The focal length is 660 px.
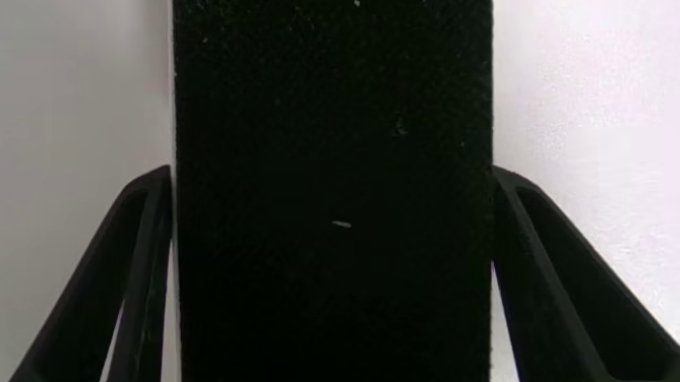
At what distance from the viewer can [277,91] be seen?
3.97 inches

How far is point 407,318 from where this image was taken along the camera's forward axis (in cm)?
10.5

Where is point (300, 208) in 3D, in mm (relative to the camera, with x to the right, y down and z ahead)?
(-6, 3, 102)

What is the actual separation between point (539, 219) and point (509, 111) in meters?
0.052

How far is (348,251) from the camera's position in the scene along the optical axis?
0.103m

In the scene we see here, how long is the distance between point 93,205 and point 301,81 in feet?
0.208

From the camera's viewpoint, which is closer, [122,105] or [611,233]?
[122,105]

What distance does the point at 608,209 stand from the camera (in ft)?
0.518

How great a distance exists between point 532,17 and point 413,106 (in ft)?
0.208

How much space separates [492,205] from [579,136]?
0.189ft

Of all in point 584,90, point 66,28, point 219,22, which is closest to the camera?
point 219,22

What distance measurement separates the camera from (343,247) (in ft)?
0.339

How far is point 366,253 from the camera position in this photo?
4.08 inches

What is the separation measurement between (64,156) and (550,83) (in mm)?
109

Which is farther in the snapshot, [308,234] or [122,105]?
[122,105]

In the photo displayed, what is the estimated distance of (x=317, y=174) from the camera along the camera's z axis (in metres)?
0.102

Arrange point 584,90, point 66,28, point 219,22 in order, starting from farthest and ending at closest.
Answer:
point 584,90, point 66,28, point 219,22

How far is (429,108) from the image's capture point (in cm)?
10.3

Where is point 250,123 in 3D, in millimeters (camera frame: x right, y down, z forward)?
(-14, -10, 101)

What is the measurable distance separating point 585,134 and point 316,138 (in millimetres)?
80

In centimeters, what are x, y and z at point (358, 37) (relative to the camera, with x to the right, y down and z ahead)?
(0.3, -2.3, 10.1)

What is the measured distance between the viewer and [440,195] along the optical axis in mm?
104
